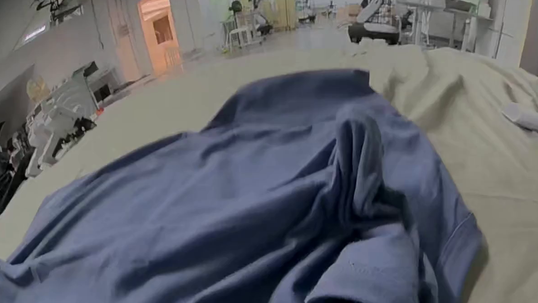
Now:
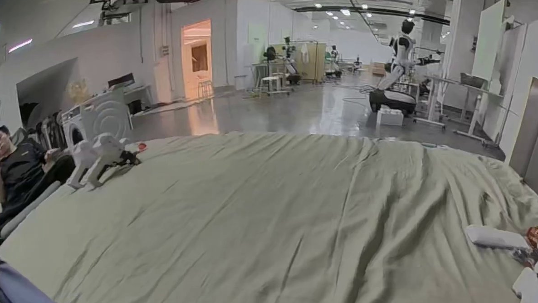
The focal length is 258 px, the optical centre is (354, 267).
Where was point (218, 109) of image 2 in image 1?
[189, 69]
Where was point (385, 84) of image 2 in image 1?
[364, 16]
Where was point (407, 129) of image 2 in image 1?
hidden
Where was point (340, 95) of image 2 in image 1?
[317, 37]
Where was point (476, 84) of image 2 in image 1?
[464, 8]
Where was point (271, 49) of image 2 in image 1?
[236, 3]
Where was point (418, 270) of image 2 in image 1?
[454, 148]
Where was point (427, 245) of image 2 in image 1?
[457, 121]
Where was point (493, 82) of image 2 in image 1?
[482, 6]
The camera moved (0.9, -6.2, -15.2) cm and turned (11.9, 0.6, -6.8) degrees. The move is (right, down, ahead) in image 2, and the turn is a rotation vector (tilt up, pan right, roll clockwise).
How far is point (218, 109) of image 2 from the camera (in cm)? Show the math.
Same point in image 1: (189, 69)
Lens distortion: too large to triangulate
Estimated depth ~ 388.0 cm
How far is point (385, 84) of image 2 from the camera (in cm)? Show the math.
Same point in image 1: (364, 16)
Lens distortion: too large to triangulate
Estimated depth ~ 318.8 cm
